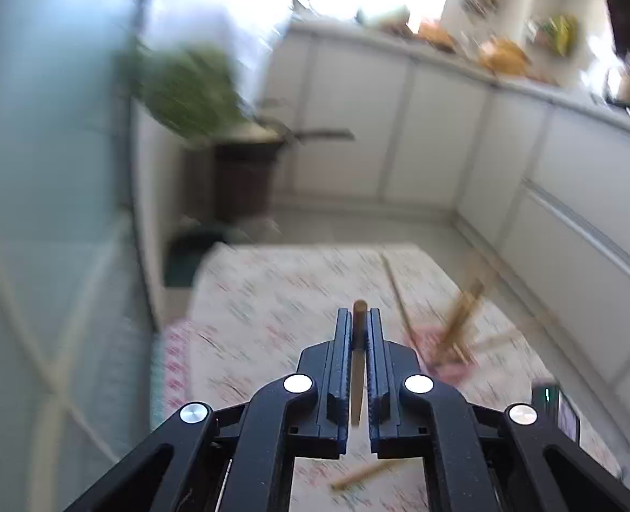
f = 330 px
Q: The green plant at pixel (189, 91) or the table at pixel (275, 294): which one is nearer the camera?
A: green plant
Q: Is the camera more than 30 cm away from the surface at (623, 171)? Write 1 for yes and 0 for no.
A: 1
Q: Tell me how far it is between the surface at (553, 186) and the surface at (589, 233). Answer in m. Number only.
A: 0.230
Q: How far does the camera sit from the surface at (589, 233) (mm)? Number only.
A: 753
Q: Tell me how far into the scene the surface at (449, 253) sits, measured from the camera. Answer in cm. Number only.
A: 133.6
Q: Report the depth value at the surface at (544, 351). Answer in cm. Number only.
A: 86.9
